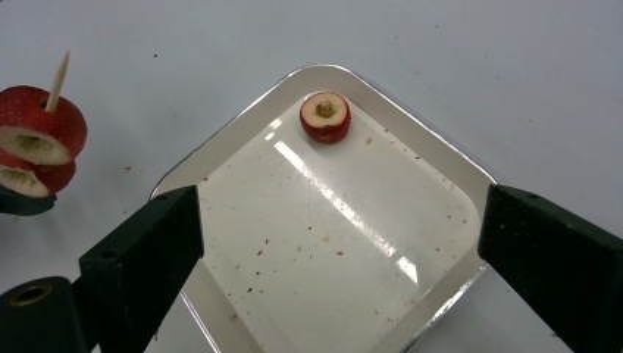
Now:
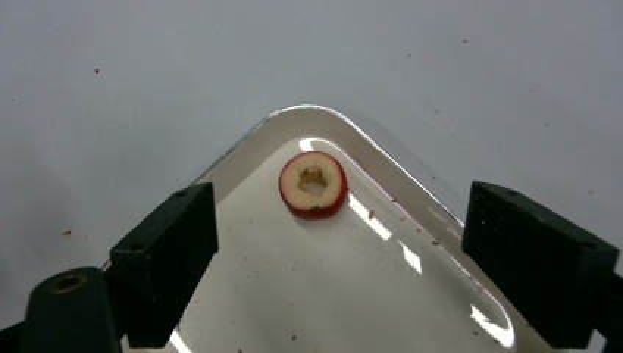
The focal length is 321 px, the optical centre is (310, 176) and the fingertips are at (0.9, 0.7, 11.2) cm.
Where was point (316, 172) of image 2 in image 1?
[328, 105]
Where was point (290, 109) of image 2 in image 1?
[306, 67]
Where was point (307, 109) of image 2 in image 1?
[320, 67]
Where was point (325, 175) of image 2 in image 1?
[334, 107]
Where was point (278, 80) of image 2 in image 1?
[297, 55]
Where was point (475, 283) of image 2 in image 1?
[448, 182]
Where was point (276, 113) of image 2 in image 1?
[296, 72]
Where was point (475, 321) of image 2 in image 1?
[449, 208]
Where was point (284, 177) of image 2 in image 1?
[304, 108]
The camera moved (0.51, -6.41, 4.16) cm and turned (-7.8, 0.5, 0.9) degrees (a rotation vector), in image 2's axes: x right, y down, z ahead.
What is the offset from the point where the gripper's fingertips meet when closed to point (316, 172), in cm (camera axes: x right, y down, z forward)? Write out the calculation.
Match in image 1: (328, 105)
Lens distortion: small
Corrected for the turn = (328, 105) rotated by (7.8, -0.5, -0.9) degrees = (324, 57)
Shift in y = 57 - 172 = -115 px
Pixels from centre = 57 - 176 = -119 px
Depth = (focal length * move down - pixels from centre * move ahead) / shift = (321 * (-6.41) - (-119) * 4.16) / (-115) = (-2057.61 - (-495.04)) / (-115) = -1562.57 / (-115) = 13.6 cm
Right of the camera = (x - centre x) * depth / focal length = (316 - 310) * 13.6 / 321 = 0.3 cm
Down from the camera = (y - centre y) * depth / focal length = (172 - 176) * 13.6 / 321 = -0.2 cm
From the fingertips = (right, down, depth) - fingertips = (0.3, -0.2, 13.6) - (0.9, 0.7, 11.2) = (-0.6, -0.9, 2.4) cm
Between the fingers? no
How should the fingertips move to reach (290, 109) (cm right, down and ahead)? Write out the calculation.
Match in image 1: (306, 67)
Lens distortion: small
Corrected for the turn = (306, 67) rotated by (7.8, -0.5, -0.9) degrees = (301, 16)
Shift in y = 16 - 109 = -93 px
Pixels from centre = 16 - 176 = -160 px
Depth = (focal length * move down - pixels from centre * move ahead) / shift = (321 * (-6.41) - (-160) * 4.16) / (-93) = (-2057.61 - (-665.6)) / (-93) = -1392.01 / (-93) = 15.0 cm
Right of the camera = (x - centre x) * depth / focal length = (290 - 310) * 15.0 / 321 = -0.9 cm
Down from the camera = (y - centre y) * depth / focal length = (109 - 176) * 15.0 / 321 = -3.1 cm
From the fingertips = (right, down, depth) - fingertips = (-0.9, -3.1, 15.0) - (0.9, 0.7, 11.2) = (-1.8, -3.8, 3.8) cm
Between the fingers? no
